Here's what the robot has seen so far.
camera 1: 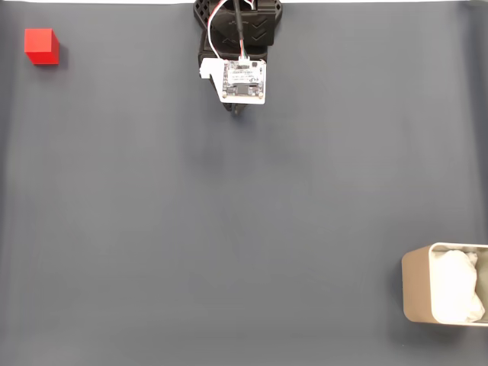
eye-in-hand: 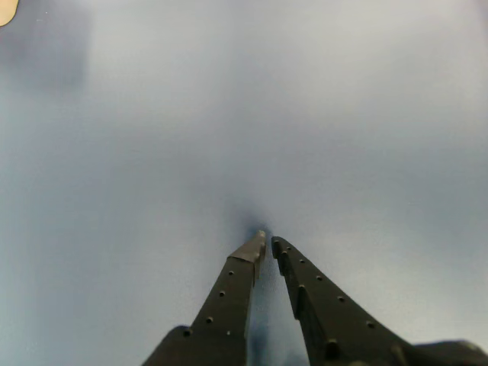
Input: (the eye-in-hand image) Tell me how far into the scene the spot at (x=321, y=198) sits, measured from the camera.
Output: Approximately 13.7 cm
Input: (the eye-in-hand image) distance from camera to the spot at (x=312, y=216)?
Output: Approximately 13.6 cm
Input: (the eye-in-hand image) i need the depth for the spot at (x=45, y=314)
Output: Approximately 13.6 cm
